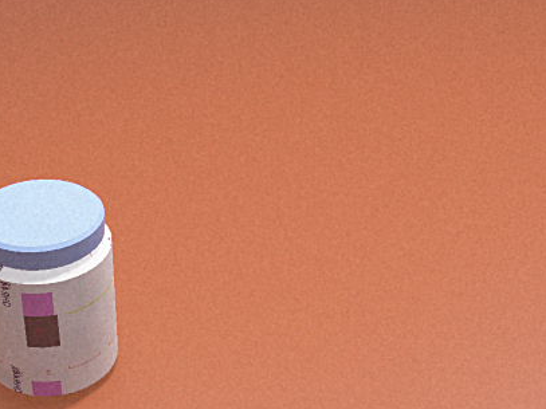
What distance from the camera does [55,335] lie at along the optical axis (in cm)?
54.0

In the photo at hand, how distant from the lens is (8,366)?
1.822ft

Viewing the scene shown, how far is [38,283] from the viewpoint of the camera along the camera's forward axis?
1.708ft

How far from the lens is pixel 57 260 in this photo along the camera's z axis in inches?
20.47

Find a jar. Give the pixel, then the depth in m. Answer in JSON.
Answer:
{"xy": [44, 287], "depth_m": 0.522}

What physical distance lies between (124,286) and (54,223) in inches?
5.32

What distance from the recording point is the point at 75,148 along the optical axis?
31.82 inches

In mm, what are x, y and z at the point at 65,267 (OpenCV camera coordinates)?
(-107, 32, 526)

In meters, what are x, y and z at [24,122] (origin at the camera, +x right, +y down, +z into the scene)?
(-0.204, -0.067, 0.841)

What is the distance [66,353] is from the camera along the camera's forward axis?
549 mm

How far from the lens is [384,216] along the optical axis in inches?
29.20

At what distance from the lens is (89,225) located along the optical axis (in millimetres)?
532
